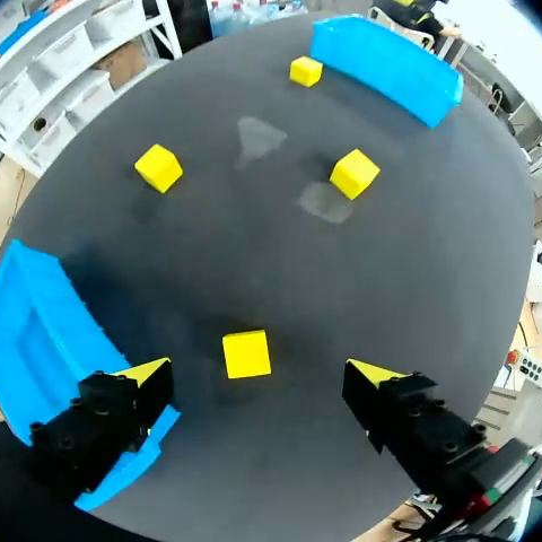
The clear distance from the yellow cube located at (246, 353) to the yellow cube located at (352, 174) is 141 millimetres.
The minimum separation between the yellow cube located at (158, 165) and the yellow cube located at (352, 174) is 142 millimetres.
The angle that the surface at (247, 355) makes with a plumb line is 89 deg.
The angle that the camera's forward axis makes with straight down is 11 deg.
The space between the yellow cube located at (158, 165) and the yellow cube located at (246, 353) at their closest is 144 millimetres.
